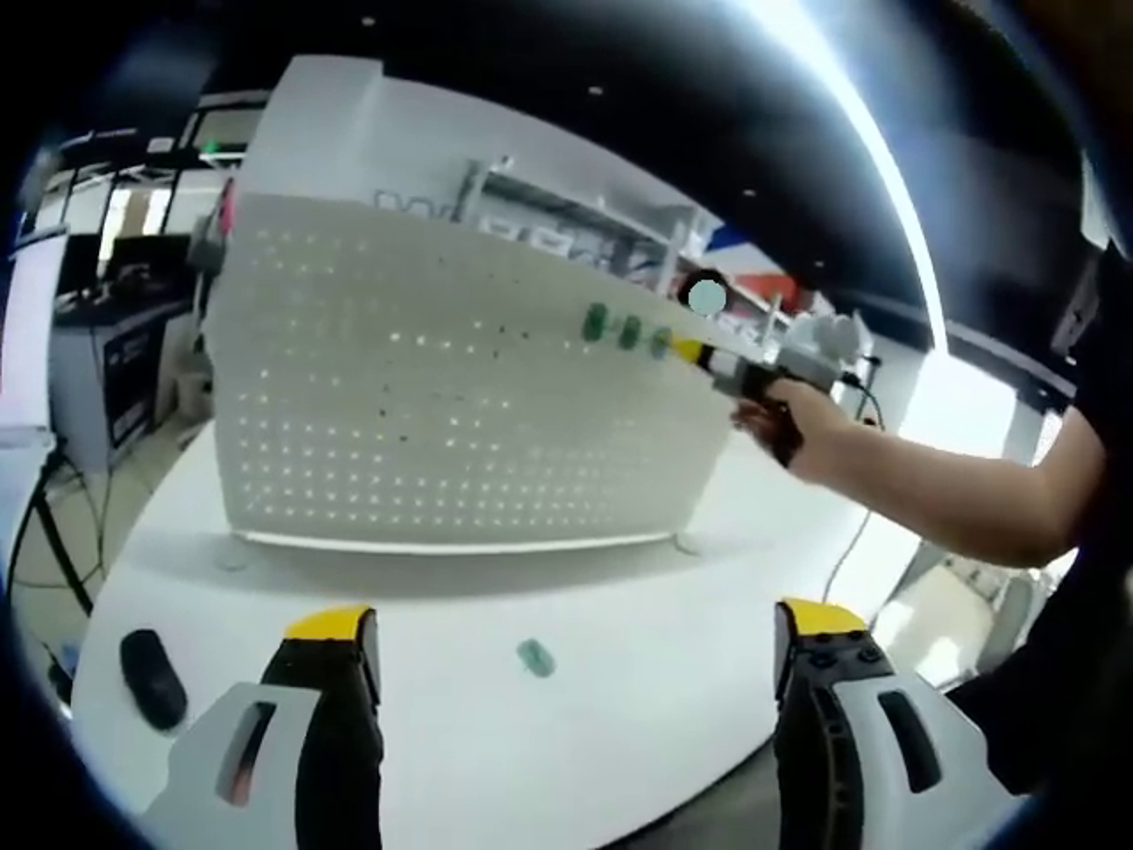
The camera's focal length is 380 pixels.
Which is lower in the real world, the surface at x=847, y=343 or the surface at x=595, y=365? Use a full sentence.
Of the surface at x=847, y=343 and the surface at x=595, y=365, the surface at x=595, y=365 is lower.

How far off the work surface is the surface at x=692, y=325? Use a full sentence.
The surface at x=692, y=325 is 35.2 cm above the work surface.

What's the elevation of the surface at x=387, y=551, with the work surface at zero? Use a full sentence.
The surface at x=387, y=551 is 0.0 cm above the work surface.

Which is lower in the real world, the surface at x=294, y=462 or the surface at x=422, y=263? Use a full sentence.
Of the surface at x=294, y=462 and the surface at x=422, y=263, the surface at x=294, y=462 is lower.

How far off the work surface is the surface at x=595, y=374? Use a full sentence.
Relative to the work surface, the height of the surface at x=595, y=374 is 25.8 cm.

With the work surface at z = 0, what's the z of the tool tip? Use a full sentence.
The tool tip's height over the work surface is 23.6 cm.

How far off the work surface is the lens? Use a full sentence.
The lens's height over the work surface is 32.0 cm.

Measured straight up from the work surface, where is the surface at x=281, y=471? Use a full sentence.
The surface at x=281, y=471 is 10.3 cm above the work surface.

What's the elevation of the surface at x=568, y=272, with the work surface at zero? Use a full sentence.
Relative to the work surface, the height of the surface at x=568, y=272 is 35.8 cm.

